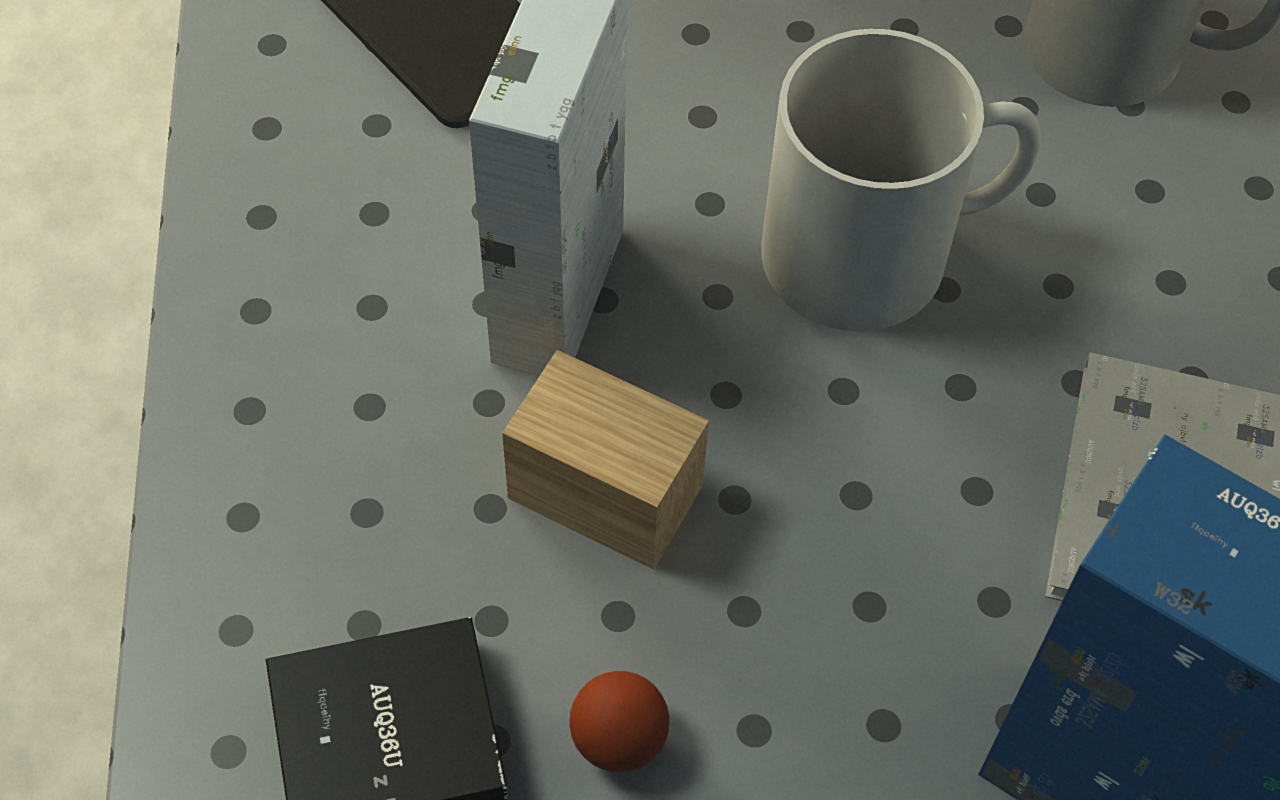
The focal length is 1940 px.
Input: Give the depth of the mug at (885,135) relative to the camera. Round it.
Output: About 90 cm.
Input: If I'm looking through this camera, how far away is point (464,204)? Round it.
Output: About 92 cm.
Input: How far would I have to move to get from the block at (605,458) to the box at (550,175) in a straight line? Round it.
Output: About 12 cm.
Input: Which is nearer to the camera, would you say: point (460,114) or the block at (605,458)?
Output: The block at (605,458).
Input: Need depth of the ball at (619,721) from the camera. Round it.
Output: About 75 cm.
